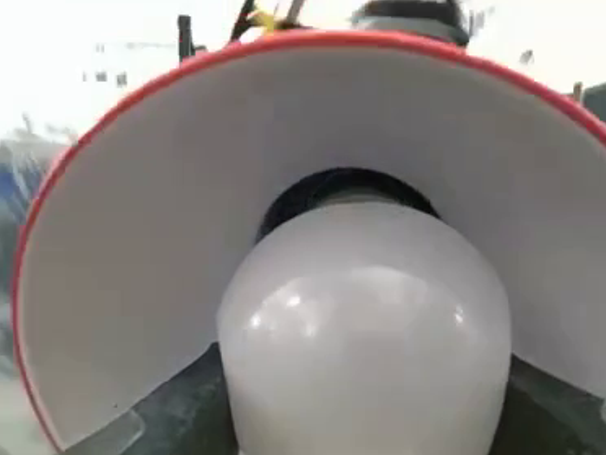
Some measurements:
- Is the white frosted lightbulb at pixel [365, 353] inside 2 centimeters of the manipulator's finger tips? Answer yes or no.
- no
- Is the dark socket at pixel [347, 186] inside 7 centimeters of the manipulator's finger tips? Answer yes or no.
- yes
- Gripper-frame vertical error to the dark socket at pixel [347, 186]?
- up 3.6 centimeters
